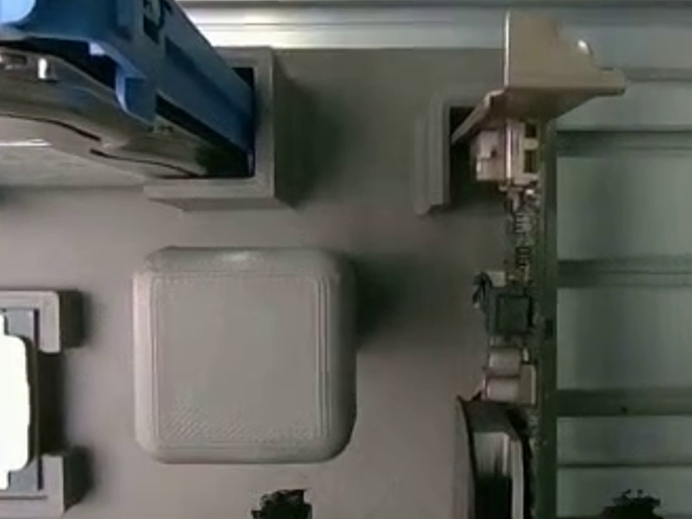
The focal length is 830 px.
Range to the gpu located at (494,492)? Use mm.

approx. 172 mm

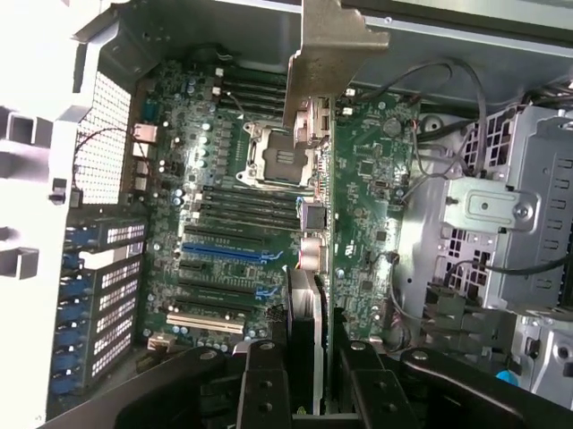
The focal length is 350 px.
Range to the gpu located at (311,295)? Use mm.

approx. 129 mm

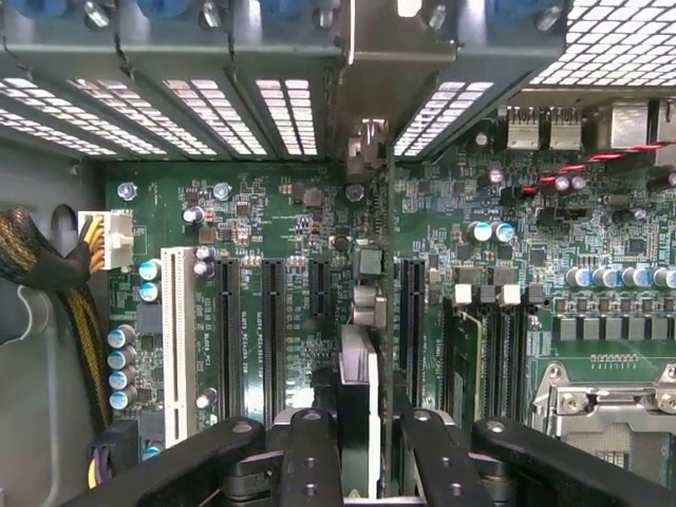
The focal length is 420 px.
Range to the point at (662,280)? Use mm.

approx. 185 mm

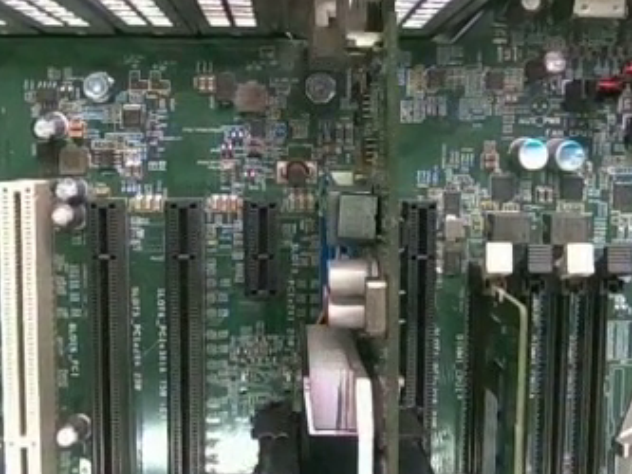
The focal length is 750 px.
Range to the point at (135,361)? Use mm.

approx. 202 mm

